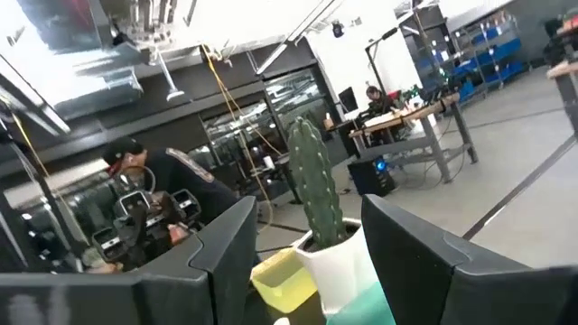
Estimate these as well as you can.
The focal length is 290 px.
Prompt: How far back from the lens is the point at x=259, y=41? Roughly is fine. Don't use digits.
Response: four hundred forty-five centimetres

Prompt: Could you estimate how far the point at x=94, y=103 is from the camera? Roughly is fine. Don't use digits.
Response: three hundred seventy-six centimetres

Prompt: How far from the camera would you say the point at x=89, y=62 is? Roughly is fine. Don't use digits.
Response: three hundred forty-four centimetres

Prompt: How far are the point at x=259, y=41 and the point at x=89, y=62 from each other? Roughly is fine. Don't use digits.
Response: two hundred twenty-six centimetres

